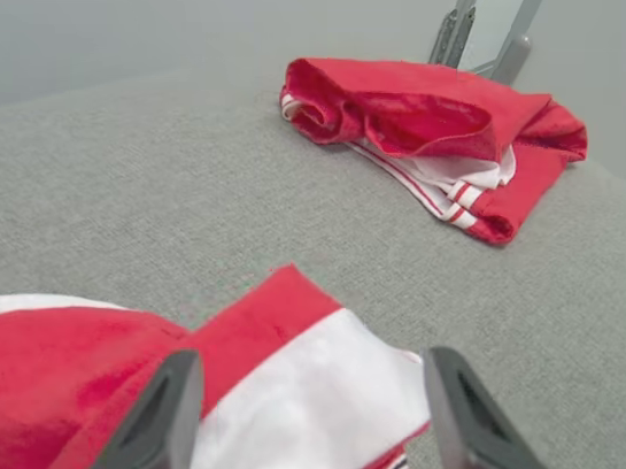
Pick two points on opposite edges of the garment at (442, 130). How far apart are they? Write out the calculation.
Physical size ≈ 19.8 cm
Endpoints: (299, 59), (551, 185)
Size in pixels = √((551 - 299)² + (185 - 59)²) = 282 px
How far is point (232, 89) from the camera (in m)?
0.423
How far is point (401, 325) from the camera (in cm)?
27.6
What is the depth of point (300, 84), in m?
0.369
